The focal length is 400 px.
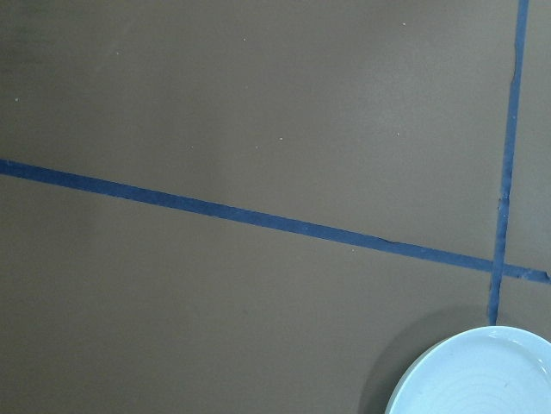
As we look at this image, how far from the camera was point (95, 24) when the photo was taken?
0.286 metres

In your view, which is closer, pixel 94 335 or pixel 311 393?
pixel 94 335

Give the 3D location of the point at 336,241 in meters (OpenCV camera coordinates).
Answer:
(0.046, 0.024, 0.305)

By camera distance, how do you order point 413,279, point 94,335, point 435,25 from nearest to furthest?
point 94,335 < point 413,279 < point 435,25

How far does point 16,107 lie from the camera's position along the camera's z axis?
27.2 centimetres

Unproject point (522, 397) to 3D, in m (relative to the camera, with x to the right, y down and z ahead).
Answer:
(0.197, 0.150, 0.319)

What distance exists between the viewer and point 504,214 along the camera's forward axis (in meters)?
0.335

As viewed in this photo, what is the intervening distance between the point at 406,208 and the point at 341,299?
0.293 feet

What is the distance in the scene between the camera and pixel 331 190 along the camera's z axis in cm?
30.8

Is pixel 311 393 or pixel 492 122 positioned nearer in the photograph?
pixel 311 393

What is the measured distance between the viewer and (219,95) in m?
0.298

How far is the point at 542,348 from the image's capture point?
0.315 metres

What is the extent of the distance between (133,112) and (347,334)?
0.740 feet

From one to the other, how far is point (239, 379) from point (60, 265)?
14.6 centimetres

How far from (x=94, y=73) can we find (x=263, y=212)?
15.5cm

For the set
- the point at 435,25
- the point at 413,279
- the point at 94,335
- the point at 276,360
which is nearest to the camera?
the point at 94,335

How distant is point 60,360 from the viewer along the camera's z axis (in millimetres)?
264

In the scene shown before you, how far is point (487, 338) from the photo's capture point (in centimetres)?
30.8

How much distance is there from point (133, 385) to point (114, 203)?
12.5 centimetres

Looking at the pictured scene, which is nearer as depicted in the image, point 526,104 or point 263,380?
point 263,380

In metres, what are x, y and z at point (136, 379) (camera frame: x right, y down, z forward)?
(-0.095, 0.115, 0.271)

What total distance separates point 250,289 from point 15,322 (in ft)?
0.509

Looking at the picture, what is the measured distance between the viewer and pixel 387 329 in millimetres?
307
